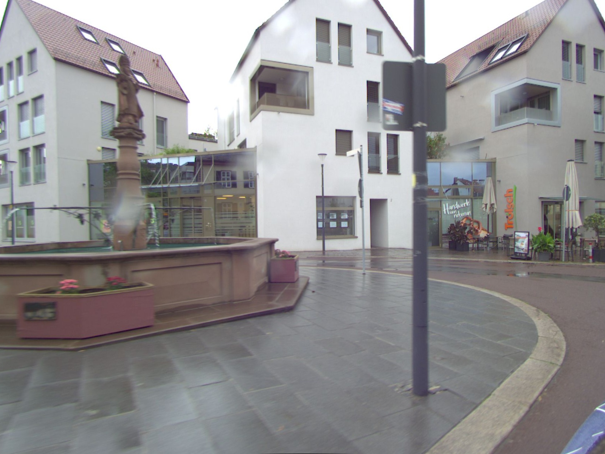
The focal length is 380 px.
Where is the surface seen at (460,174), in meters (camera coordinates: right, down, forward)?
(9.85, -3.12, 23.23)

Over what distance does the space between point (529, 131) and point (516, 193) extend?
136 inches

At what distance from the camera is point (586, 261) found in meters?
14.3

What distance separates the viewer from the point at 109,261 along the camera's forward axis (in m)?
5.15

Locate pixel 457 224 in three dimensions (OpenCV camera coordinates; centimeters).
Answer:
(938, -13, 2256)

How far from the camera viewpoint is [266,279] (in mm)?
8168

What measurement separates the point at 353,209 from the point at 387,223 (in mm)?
2422

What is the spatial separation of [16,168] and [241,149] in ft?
54.1

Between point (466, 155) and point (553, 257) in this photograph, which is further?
point (466, 155)

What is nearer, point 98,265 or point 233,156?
point 98,265

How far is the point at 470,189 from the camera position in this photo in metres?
23.3

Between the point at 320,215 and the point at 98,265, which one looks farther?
the point at 320,215

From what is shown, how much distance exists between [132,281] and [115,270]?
263 mm

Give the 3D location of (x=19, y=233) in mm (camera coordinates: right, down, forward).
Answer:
(-19177, 440, 25667)

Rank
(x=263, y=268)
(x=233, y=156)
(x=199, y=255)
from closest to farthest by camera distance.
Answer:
(x=199, y=255), (x=263, y=268), (x=233, y=156)

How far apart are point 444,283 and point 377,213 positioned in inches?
577

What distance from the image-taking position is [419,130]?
3.21 meters

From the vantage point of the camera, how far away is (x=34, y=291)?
4733mm

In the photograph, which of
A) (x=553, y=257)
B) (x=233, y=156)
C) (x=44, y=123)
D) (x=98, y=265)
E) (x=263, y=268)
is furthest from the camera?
(x=44, y=123)

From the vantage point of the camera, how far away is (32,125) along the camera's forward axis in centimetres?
2403

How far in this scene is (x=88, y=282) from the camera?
5.06 m

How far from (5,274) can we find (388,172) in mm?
19510

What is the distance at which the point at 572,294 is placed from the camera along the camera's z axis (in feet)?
25.6
